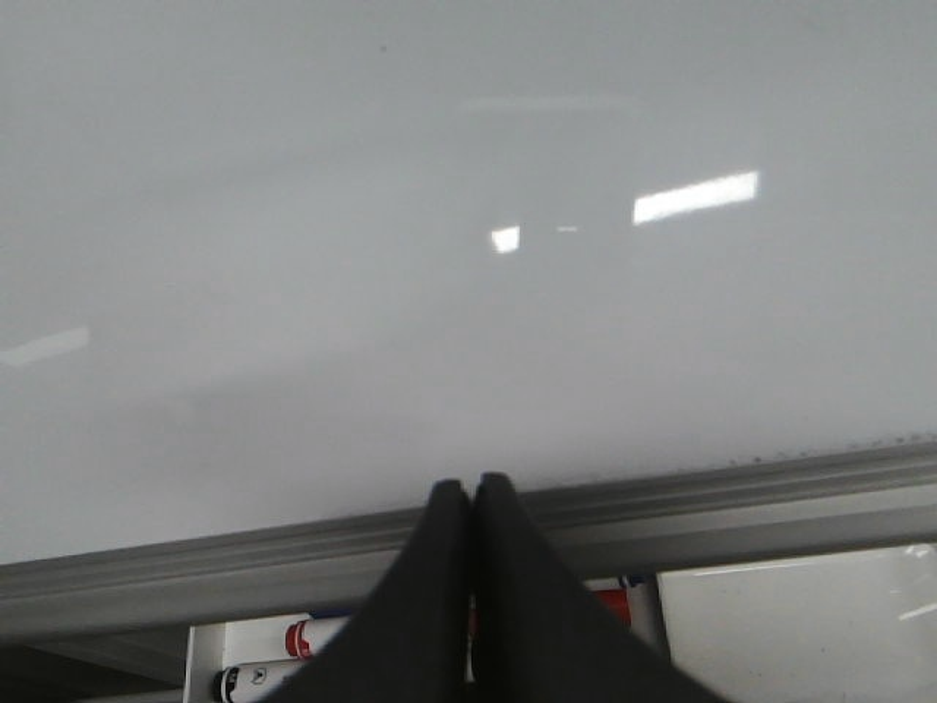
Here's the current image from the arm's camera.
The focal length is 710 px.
If this photo were printed and then turned round through a full circle, which side would the white box seen at (800, 630) be on, left or right?
=> Right
If the camera pans right, will the white box seen at (800, 630) drift toward the middle of the frame?
=> Yes
